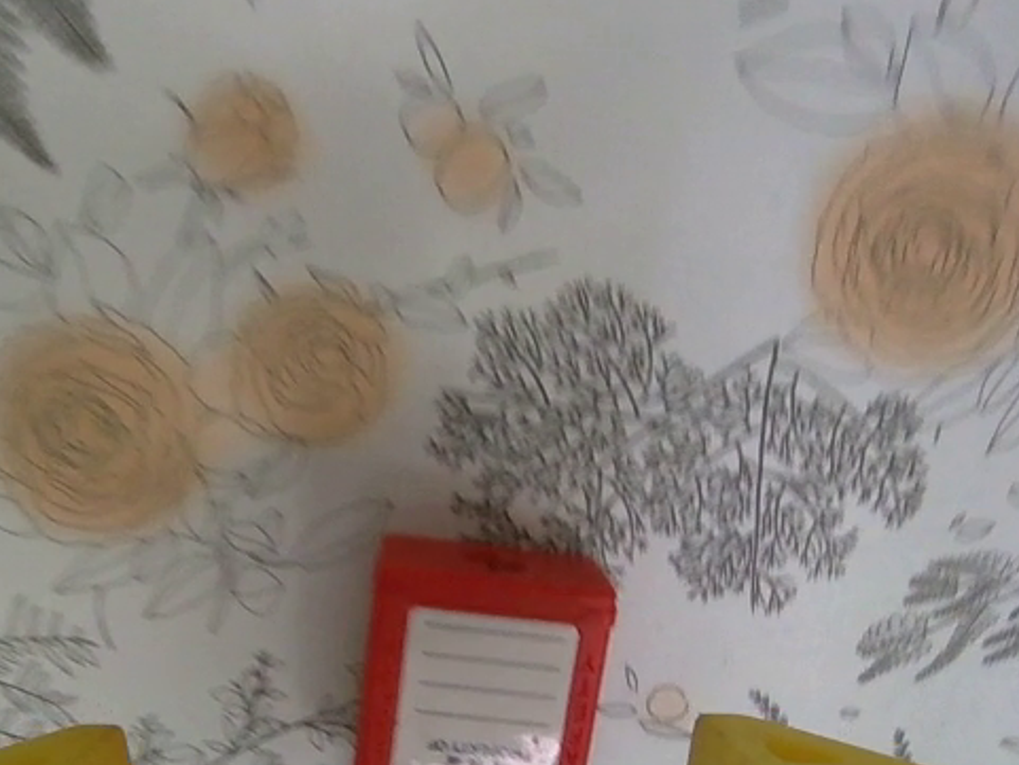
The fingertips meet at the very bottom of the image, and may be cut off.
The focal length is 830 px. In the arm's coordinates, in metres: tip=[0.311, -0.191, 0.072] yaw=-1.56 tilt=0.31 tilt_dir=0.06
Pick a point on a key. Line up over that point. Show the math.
Key: at (477, 689)
Going straight down, the gripper lands at: (406, 641)
Error right in the picture ~ 0.011 m
Error up in the picture ~ -0.009 m
Picture right, in the arm's axes = (cos(yaw), sin(yaw)) = (cos(-1.56), sin(-1.56)) = (0.011, -1.000)
Picture up, in the arm's axes = (-sin(yaw), cos(yaw)) = (1.000, 0.011)
Move = error right * picture right + error up * picture up = 0.011 * (0.011, -1.000) + (-0.009) * (1.000, 0.011) = (-0.009, -0.011) m
New position = tip + move = (0.311, -0.191) + (-0.009, -0.011) = (0.302, -0.202) m
Distance to move = sqrt((-0.009)**2 + (-0.011)**2) = 0.014 m
Lined up already (within 0.02 m)? 0.014 < 0.02, so yes
